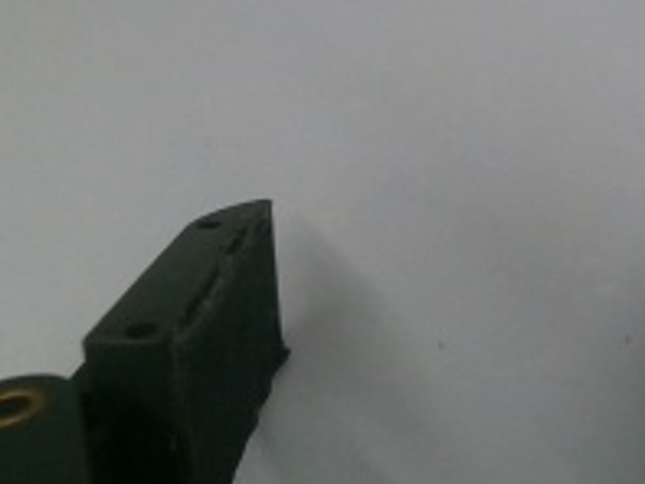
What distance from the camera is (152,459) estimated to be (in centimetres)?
6.8

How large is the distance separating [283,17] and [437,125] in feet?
0.128

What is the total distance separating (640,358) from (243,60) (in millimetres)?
86

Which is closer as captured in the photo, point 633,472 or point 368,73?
point 633,472

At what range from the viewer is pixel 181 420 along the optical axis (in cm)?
6.6

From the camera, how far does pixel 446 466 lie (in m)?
0.097

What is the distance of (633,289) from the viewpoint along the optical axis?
102 mm

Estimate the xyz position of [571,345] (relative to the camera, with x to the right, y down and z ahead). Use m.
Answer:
(0.036, 0.015, 0.101)

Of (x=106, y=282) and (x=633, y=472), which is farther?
(x=106, y=282)

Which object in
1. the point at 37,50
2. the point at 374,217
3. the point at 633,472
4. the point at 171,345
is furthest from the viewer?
the point at 37,50

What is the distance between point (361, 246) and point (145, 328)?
0.168 ft

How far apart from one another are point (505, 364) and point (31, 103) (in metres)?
0.097

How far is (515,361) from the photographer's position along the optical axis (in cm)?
10.1

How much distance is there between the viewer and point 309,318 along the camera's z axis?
0.110m

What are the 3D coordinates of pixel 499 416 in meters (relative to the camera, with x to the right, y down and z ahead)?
(0.025, 0.024, 0.098)

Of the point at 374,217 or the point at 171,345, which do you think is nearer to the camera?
the point at 171,345

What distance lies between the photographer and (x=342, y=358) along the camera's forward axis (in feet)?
0.348

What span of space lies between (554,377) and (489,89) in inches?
2.05

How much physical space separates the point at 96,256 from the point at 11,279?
0.013m

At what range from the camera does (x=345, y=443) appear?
101mm

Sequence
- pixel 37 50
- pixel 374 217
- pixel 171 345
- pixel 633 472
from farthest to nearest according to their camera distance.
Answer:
pixel 37 50, pixel 374 217, pixel 633 472, pixel 171 345

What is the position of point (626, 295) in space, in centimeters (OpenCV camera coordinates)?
(4.6, 0.8, 10.2)

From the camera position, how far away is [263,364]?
92 millimetres
